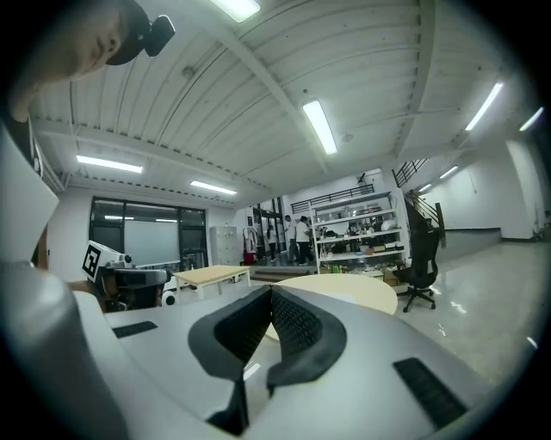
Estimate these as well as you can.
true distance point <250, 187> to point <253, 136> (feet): 5.7
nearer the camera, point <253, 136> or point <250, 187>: point <253, 136>
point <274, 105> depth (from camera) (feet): 4.6
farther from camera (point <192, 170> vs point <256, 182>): point <256, 182>
